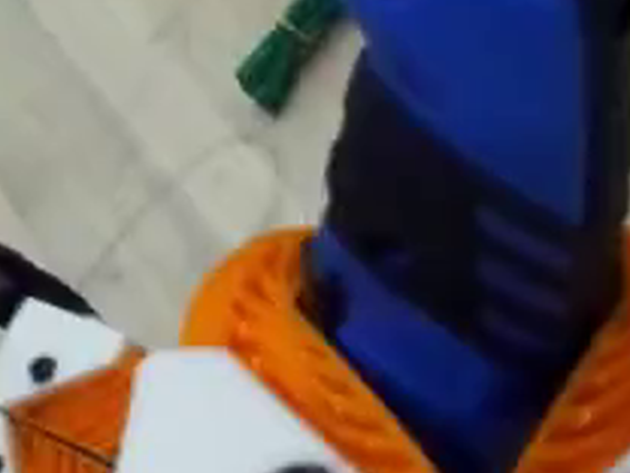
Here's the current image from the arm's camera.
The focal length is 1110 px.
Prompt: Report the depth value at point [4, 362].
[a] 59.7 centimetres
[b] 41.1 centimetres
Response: [b] 41.1 centimetres

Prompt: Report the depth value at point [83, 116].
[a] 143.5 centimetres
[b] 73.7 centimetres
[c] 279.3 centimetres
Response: [b] 73.7 centimetres

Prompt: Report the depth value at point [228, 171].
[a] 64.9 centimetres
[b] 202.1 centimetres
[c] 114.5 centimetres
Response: [a] 64.9 centimetres

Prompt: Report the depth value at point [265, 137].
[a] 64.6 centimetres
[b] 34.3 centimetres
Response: [a] 64.6 centimetres

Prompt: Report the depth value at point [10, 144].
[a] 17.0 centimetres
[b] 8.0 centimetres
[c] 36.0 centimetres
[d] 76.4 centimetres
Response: [d] 76.4 centimetres

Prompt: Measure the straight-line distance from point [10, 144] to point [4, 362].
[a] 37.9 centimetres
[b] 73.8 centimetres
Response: [a] 37.9 centimetres

